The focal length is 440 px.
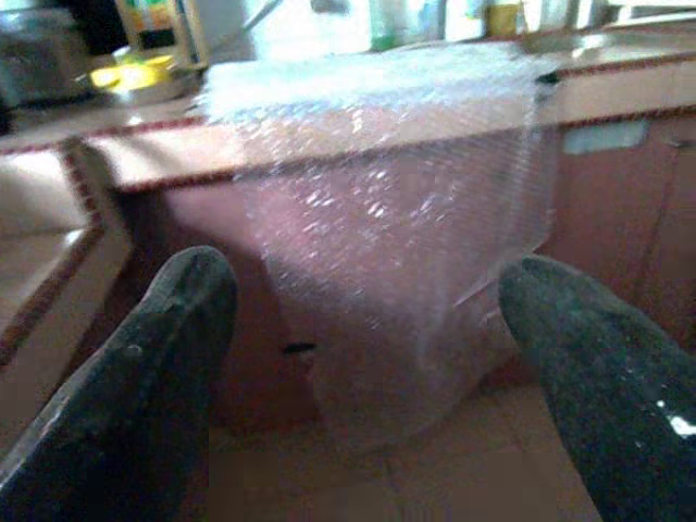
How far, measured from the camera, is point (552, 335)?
8.2 centimetres

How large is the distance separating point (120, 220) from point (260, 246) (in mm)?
197

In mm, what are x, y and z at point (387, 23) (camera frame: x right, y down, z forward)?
(80, -537, 1006)

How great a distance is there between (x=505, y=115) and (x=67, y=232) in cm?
59.3

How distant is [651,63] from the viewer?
63.2 cm

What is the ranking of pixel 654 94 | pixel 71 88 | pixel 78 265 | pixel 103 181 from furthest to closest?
pixel 71 88 → pixel 654 94 → pixel 103 181 → pixel 78 265

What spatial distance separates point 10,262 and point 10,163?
0.393 ft

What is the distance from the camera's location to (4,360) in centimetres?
35.6

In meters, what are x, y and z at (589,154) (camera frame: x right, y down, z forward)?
(0.399, -0.174, 0.740)

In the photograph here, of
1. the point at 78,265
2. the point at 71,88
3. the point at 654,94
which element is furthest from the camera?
the point at 71,88

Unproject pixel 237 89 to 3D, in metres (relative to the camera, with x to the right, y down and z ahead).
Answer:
(-0.159, -0.234, 0.610)

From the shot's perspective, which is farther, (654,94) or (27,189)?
(654,94)

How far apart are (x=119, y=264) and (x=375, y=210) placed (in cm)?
35.7

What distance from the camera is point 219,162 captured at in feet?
1.93

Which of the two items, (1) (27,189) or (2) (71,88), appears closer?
(1) (27,189)

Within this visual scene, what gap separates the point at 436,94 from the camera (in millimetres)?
572

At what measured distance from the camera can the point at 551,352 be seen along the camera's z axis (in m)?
0.08

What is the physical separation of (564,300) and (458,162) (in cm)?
57.4

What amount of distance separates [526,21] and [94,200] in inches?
40.28

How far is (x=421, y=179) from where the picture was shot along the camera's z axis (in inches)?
24.48

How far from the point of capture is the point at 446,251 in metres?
0.69

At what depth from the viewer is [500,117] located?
0.60 metres

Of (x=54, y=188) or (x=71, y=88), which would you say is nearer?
(x=54, y=188)
